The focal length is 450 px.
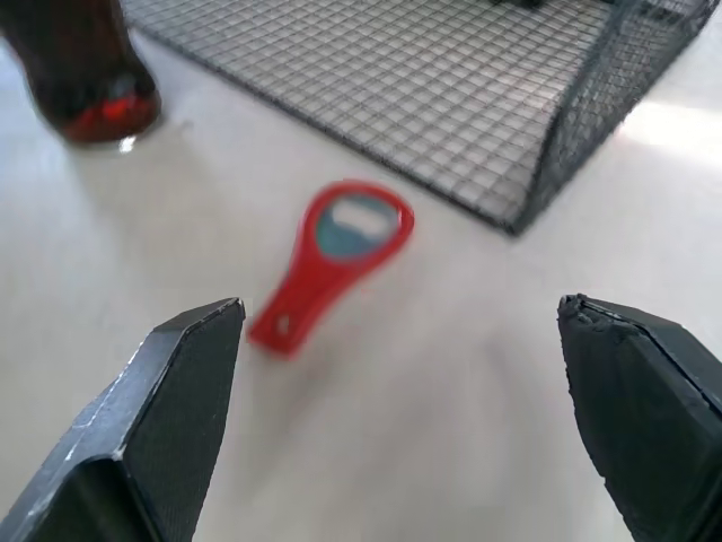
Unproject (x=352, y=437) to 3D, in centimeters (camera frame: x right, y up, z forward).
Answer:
(-0.1, -5.1, 13.6)

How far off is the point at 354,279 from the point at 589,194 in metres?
0.121

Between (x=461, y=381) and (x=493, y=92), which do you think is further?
(x=493, y=92)

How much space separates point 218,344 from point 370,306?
8.7 centimetres

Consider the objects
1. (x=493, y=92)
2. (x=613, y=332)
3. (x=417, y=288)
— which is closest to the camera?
(x=613, y=332)

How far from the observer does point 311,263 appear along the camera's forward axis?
176mm

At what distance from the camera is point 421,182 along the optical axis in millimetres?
213

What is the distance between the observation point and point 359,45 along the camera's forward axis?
0.295 meters

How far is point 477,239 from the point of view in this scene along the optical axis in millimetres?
190

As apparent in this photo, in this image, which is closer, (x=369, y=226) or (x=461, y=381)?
(x=461, y=381)

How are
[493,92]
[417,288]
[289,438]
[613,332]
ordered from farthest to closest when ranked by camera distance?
[493,92] → [417,288] → [289,438] → [613,332]

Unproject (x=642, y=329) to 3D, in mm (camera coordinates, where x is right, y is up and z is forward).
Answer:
(48, -10, 73)

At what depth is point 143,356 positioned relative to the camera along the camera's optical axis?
0.070m

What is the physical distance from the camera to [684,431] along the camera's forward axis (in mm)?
61

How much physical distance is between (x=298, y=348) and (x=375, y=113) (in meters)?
0.150

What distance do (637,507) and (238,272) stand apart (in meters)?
0.146

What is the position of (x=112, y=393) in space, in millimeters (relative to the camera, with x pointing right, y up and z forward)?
(-34, -17, 63)

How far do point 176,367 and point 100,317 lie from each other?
120 mm

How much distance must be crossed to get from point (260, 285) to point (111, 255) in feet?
0.222

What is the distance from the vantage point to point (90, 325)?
6.49 inches

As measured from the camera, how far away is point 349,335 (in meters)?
0.160

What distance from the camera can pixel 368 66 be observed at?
280 millimetres
